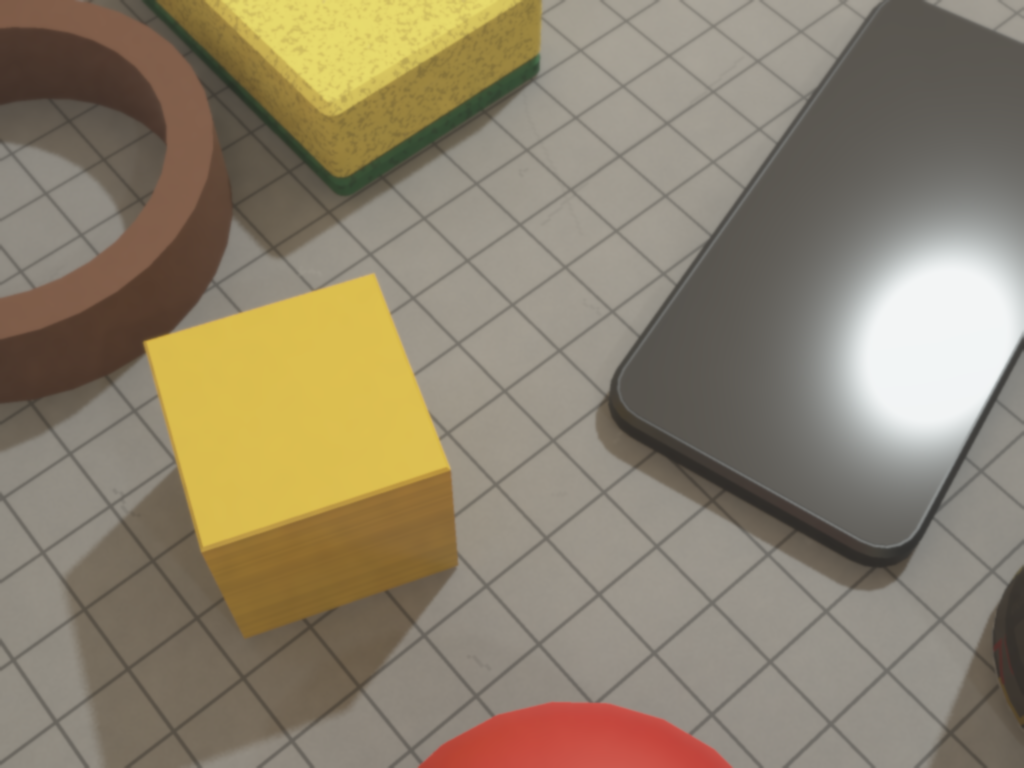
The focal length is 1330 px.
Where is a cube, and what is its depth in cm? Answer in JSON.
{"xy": [305, 454], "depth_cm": 22.8}
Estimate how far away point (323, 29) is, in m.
0.296
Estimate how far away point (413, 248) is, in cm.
30.4
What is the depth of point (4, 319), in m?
0.265
